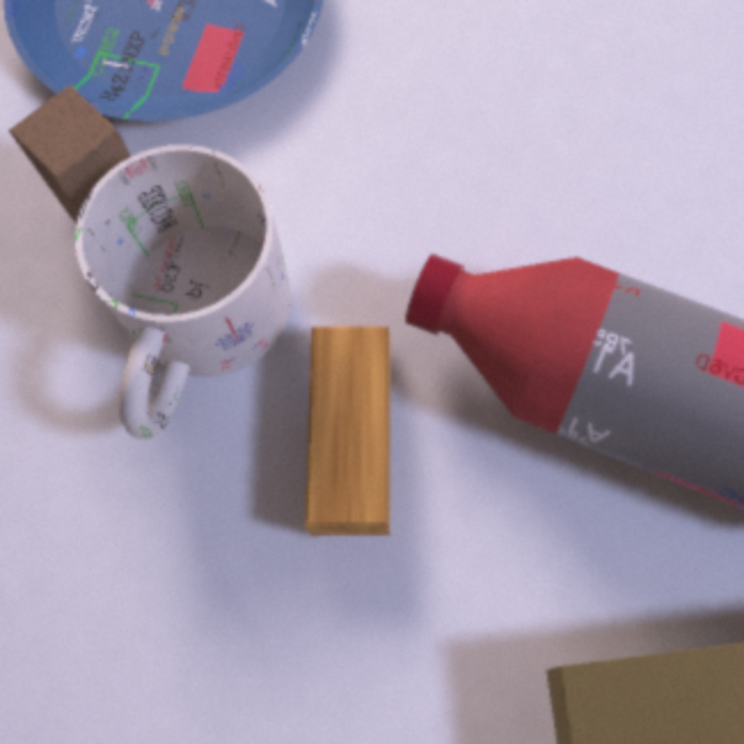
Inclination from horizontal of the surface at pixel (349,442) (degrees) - 0°
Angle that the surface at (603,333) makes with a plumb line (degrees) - 84°
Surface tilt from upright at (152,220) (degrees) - 2°
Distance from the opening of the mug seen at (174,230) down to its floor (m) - 0.061 m
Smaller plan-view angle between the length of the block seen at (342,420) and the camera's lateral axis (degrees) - 90°
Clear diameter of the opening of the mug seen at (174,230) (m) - 0.067 m
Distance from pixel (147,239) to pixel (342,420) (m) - 0.116 m
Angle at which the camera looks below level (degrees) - 72°
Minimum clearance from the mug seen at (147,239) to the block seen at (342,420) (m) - 0.015 m
